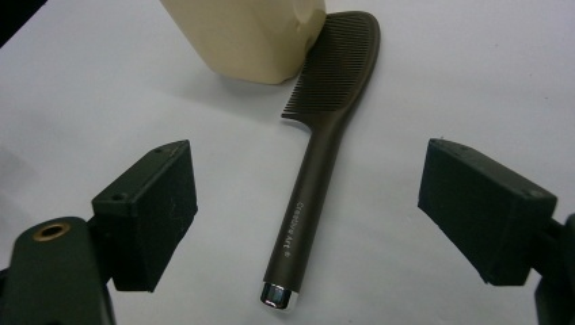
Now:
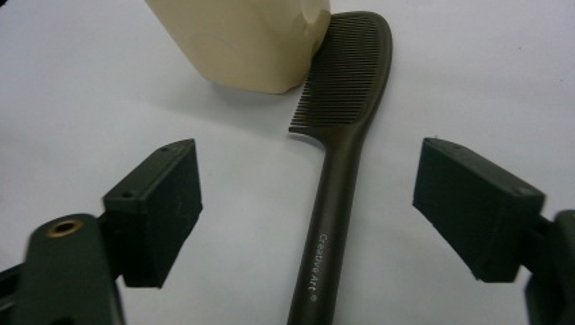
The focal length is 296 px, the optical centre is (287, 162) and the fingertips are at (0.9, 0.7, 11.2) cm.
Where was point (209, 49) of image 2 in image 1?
[213, 42]
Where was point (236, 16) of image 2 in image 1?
[234, 14]
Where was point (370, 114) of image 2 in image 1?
[354, 102]
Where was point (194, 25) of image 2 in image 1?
[200, 21]
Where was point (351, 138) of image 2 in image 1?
[334, 123]
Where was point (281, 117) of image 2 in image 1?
[276, 105]
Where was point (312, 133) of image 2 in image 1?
[301, 119]
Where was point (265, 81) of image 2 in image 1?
[262, 73]
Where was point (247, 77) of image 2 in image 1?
[247, 69]
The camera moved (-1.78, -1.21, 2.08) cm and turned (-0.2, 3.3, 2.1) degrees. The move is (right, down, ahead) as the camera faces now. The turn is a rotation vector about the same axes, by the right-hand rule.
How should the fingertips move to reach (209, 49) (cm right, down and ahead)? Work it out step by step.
Same point in image 1: (213, 42)
Lens distortion: small
Without the rotation = (213, 42) rotated by (0.2, -3.3, -2.1) degrees = (190, 42)
Parallax in x = 190 - 209 = -19 px
Pixels from centre = 190 - 287 = -97 px
Depth = (focal length * move right - pixels from centre * move ahead) / parallax = (296 * (-1.78) - (-97) * 2.08) / (-19) = (-526.88 - (-201.76)) / (-19) = -325.12 / (-19) = 17.1 cm
Right of the camera = (x - centre x) * depth / focal length = (209 - 287) * 17.1 / 296 = -4.5 cm
Down from the camera = (y - centre y) * depth / focal length = (49 - 162) * 17.1 / 296 = -6.5 cm
Offset = (right, down, depth) - fingertips = (-4.5, -6.5, 17.1) - (0.9, 0.7, 11.2) = (-5.4, -7.2, 5.9) cm
Would closing now pinch that exact spot? no
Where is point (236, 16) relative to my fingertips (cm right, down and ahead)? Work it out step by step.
Same point in image 1: (234, 14)
Lens distortion: small
Without the rotation = (234, 14) rotated by (0.2, -3.3, -2.1) degrees = (211, 13)
Parallax in x = 211 - 236 = -25 px
Pixels from centre = 211 - 287 = -76 px
Depth = (focal length * move right - pixels from centre * move ahead) / parallax = (296 * (-1.78) - (-76) * 2.08) / (-25) = (-526.88 - (-158.08)) / (-25) = -368.8 / (-25) = 14.8 cm
Right of the camera = (x - centre x) * depth / focal length = (236 - 287) * 14.8 / 296 = -2.6 cm
Down from the camera = (y - centre y) * depth / focal length = (16 - 162) * 14.8 / 296 = -7.3 cm
Offset = (right, down, depth) - fingertips = (-2.6, -7.3, 14.8) - (0.9, 0.7, 11.2) = (-3.5, -8.0, 3.6) cm
Would closing now pinch that exact spot? no
